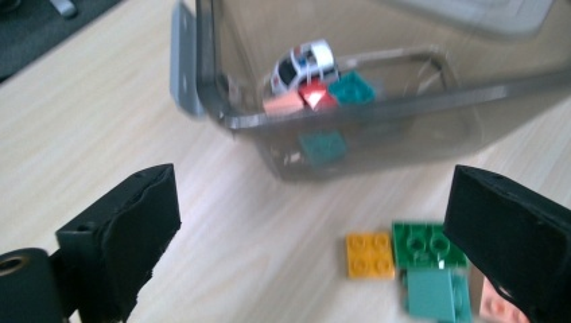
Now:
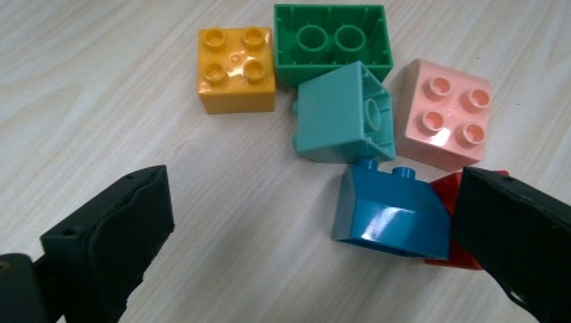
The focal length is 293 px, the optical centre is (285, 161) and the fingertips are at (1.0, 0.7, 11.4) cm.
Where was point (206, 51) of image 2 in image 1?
[353, 250]
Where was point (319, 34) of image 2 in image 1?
[420, 241]
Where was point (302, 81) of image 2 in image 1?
[409, 270]
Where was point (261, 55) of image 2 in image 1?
[386, 255]
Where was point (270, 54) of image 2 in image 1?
[391, 254]
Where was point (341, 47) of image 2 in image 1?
[434, 249]
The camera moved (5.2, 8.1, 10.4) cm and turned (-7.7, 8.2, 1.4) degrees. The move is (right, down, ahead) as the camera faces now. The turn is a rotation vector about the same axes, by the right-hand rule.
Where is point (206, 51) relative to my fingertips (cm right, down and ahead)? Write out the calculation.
Match in image 1: (353, 250)
Lens distortion: small
Corrected for the turn = (353, 250) rotated by (7.7, -8.2, -1.4) degrees = (310, 206)
Shift in y = 206 - 51 = 155 px
Pixels from centre = 206 - 161 = 45 px
Depth = (focal length × move down - pixels from centre × move ahead) / shift = (293 × 8.1 - 45 × 10.4) / 155 = (2373.3 - 468) / 155 = 1905.3 / 155 = 12.3 cm
Right of the camera = (x - centre x) × depth / focal length = (206 - 285) × 12.3 / 293 = -3.3 cm
Down from the camera = (y - centre y) × depth / focal length = (51 - 161) × 12.3 / 293 = -4.6 cm
From the fingertips = (right, down, depth) - fingertips = (-3.3, -4.6, 12.3) - (1.0, 0.7, 11.4) = (-4.3, -5.3, 0.9) cm
Between the fingers? no
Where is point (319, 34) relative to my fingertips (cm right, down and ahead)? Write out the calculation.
Match in image 1: (420, 241)
Lens distortion: small
Corrected for the turn = (420, 241) rotated by (7.7, -8.2, -1.4) degrees = (371, 194)
Shift in y = 194 - 34 = 160 px
Pixels from centre = 194 - 161 = 33 px
Depth = (focal length × move down - pixels from centre × move ahead) / shift = (293 × 8.1 - 33 × 10.4) / 160 = (2373.3 - 343.2) / 160 = 2030.1 / 160 = 12.7 cm
Right of the camera = (x - centre x) × depth / focal length = (319 - 285) × 12.7 / 293 = 1.5 cm
Down from the camera = (y - centre y) × depth / focal length = (34 - 161) × 12.7 / 293 = -5.5 cm
From the fingertips = (right, down, depth) - fingertips = (1.5, -5.5, 12.7) - (1.0, 0.7, 11.4) = (0.5, -6.2, 1.3) cm
Between the fingers? no
